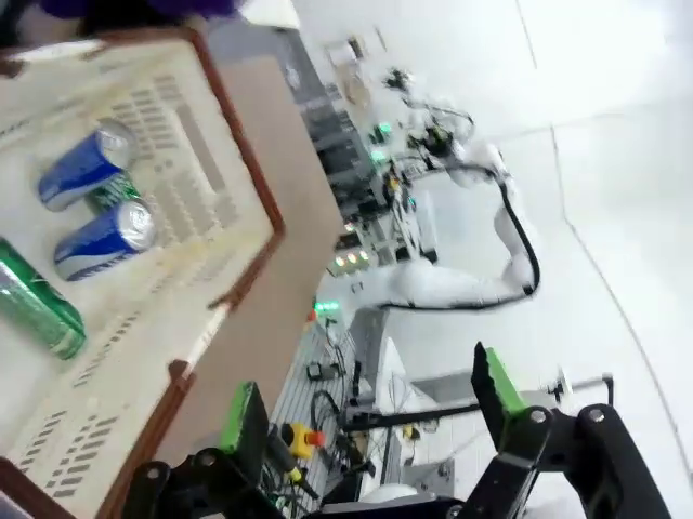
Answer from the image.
(1) Camera-to-point at (156, 175) range? Roughly is fine.
Solution: Its depth is about 0.4 m.
(2) quick q: the green can near (38, 304) farther from cam than the point at (471, 223)? Write 1 for yes and 0 for no.
Solution: 0
(3) Judge whether the point at (168, 108) lies more than 0.81 m away from the camera. Write 1 for yes and 0 for no.
Solution: 0
(4) Distance from the point at (156, 175) to the green can near (38, 304)? Roughly is fine.
Solution: The distance is about 0.2 m.
(5) How much more distant than the point at (448, 170) is the point at (510, 65)? Roughly is fine.
Solution: Something like 2.2 m.
(6) What distance separates the point at (631, 200) from the camera? Roughly is fine.
Solution: The point at (631, 200) sits about 3.9 m away.
(7) Quick one: depth of the point at (492, 94)? Roughly is fine.
Solution: Roughly 3.7 m from the viewpoint.
(8) So how far is the point at (631, 200) from the point at (492, 94)? Roughly is fine.
Solution: Straight line: 2.2 m.
